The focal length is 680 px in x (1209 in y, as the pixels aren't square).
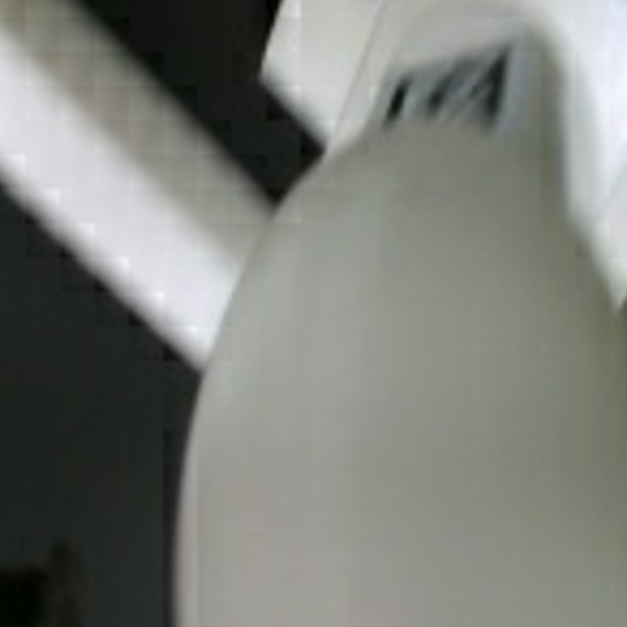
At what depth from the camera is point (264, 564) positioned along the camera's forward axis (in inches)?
3.07

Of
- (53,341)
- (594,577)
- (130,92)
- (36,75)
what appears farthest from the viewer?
(53,341)

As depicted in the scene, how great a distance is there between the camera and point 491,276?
0.257 feet

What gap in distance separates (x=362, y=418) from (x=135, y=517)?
0.202 metres

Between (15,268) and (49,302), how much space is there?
1.3 centimetres

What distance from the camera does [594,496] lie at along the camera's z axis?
0.077 metres

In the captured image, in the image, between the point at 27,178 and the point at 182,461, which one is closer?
the point at 27,178

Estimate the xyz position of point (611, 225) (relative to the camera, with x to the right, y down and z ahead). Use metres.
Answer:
(0.083, -0.014, 0.185)

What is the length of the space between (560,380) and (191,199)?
0.469 ft

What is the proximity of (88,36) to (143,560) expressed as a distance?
117mm

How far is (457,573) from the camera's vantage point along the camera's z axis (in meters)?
0.075

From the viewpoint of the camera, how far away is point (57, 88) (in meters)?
0.191

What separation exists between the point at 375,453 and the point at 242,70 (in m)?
0.148

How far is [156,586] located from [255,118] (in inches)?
4.62

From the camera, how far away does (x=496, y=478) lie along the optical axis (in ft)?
0.248

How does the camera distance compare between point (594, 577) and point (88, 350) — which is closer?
point (594, 577)

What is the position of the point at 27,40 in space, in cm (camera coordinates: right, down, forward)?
(-8.0, -4.3, 19.2)

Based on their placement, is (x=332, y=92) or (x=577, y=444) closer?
(x=577, y=444)

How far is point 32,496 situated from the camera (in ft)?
0.859

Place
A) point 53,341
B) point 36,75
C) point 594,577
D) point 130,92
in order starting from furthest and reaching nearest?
1. point 53,341
2. point 130,92
3. point 36,75
4. point 594,577

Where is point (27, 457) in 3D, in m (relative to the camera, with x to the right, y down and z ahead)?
(-0.105, 0.030, 0.257)

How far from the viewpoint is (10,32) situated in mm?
189

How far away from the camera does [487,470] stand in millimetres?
75
